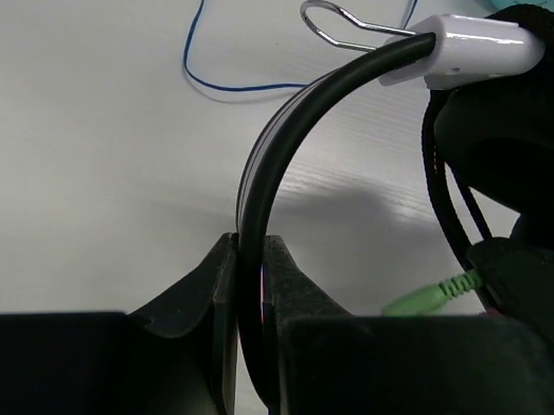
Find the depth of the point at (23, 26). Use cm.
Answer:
25.6 centimeters
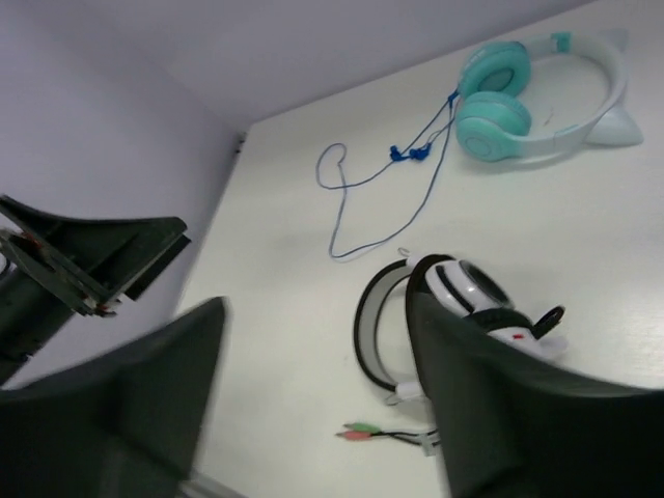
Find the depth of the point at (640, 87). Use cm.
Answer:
44.1 centimeters
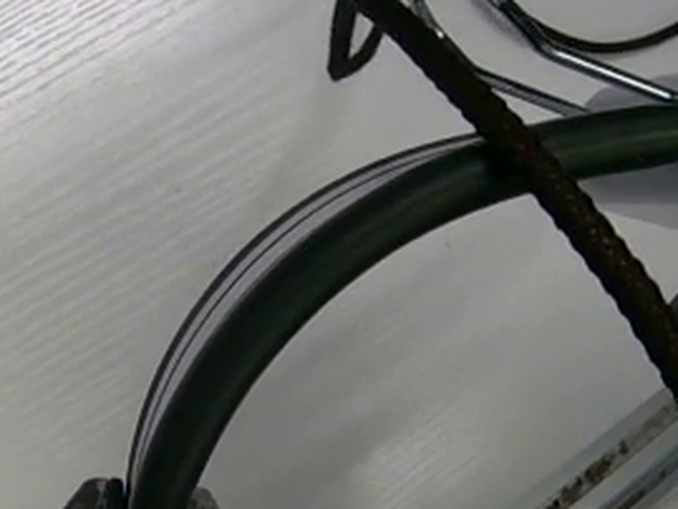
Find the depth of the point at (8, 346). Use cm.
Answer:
30.3 centimeters
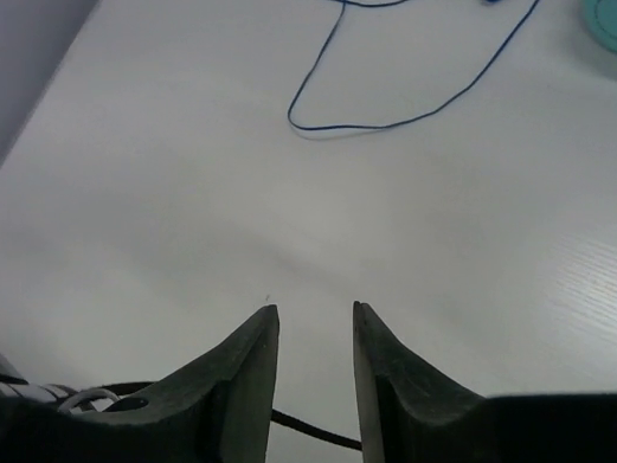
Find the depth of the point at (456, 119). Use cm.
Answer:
35.1 centimeters
